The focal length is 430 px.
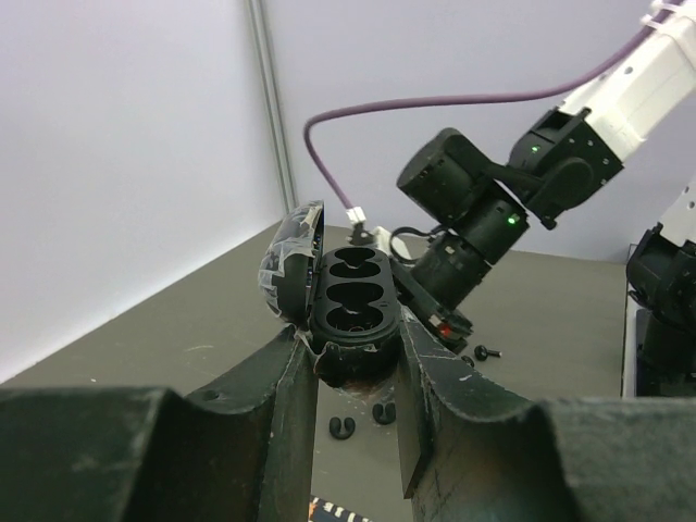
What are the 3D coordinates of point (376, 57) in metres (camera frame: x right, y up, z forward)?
(0.044, 0.387, 0.799)

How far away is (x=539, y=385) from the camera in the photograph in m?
0.47

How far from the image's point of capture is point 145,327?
25.65 inches

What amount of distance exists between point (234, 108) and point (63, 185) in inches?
14.77

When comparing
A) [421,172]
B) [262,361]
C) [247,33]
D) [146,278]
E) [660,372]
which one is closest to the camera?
[262,361]

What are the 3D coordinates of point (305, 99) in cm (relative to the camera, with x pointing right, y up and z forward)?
(-10.6, 35.2, 92.0)

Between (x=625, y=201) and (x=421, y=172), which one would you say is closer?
(x=421, y=172)

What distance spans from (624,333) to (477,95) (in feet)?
1.40

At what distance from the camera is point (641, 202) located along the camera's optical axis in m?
0.69

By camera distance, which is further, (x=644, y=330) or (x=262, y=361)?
(x=644, y=330)

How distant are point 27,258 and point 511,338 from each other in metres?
0.68

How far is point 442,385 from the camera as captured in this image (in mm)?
81

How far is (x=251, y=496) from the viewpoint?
61 mm

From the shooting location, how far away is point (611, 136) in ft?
1.06

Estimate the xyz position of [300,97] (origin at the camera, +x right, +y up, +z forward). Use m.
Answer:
(-0.115, 0.358, 0.922)

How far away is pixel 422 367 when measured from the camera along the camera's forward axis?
9.2 cm

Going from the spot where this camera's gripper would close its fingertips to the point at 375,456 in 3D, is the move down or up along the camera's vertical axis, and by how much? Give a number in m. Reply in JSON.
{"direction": "down", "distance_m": 0.168}

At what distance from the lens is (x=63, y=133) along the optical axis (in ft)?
2.01

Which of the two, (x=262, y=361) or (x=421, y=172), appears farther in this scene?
(x=421, y=172)

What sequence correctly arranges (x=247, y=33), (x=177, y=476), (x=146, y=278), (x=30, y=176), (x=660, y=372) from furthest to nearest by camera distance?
(x=247, y=33) > (x=146, y=278) > (x=30, y=176) > (x=660, y=372) > (x=177, y=476)

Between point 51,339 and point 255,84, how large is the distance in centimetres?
62.6

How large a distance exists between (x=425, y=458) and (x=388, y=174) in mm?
849

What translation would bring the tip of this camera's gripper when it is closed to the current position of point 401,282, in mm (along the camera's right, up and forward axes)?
(43, 1, 236)

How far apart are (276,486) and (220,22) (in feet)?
3.06

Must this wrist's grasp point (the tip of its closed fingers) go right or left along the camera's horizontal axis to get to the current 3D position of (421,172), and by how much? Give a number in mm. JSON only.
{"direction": "right", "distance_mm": 54}

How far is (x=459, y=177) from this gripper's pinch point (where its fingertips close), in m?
0.23

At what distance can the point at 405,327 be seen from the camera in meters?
0.12
